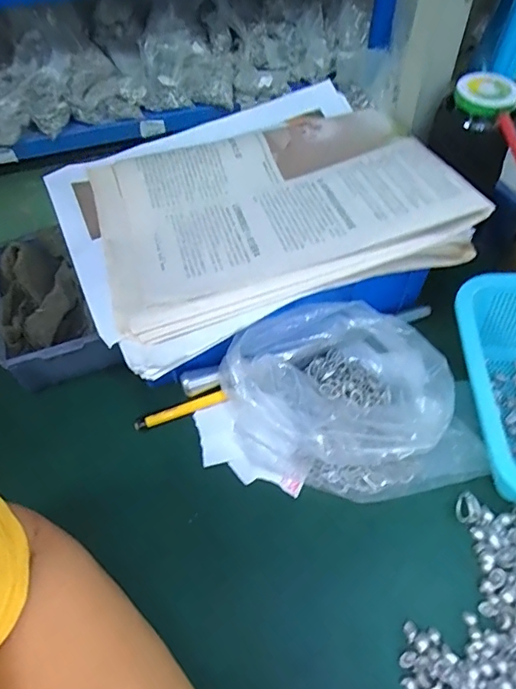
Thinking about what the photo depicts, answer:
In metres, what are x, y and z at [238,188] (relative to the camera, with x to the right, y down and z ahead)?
(-0.017, -0.134, 0.435)

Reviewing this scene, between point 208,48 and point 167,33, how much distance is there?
143mm

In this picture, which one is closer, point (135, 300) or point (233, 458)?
point (135, 300)

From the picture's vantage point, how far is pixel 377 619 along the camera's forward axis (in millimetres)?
339

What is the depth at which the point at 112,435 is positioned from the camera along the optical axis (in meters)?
0.41

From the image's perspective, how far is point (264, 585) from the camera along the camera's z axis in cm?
35.9

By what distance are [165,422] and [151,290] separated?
120 millimetres

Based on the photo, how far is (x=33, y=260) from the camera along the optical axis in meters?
0.46

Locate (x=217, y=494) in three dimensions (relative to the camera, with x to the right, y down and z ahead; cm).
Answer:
(-3.1, 11.6, 39.2)

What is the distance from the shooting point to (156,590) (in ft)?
1.17

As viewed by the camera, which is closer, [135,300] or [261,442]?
[135,300]

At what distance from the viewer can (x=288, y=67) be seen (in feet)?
5.77

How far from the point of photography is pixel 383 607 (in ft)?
1.13

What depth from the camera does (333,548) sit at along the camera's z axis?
14.55 inches

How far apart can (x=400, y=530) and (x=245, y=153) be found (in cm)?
33.9

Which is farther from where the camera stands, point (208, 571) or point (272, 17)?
point (272, 17)

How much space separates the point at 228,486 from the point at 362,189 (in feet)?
0.85

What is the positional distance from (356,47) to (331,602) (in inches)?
72.57

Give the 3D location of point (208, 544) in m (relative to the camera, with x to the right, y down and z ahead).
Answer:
(-0.036, 0.148, 0.375)

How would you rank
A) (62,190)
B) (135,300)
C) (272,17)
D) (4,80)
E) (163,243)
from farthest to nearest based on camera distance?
(4,80) → (272,17) → (62,190) → (163,243) → (135,300)

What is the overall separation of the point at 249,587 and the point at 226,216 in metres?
0.28

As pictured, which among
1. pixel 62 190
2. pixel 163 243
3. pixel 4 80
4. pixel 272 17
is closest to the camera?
pixel 163 243

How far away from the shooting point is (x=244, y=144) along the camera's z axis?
0.47m
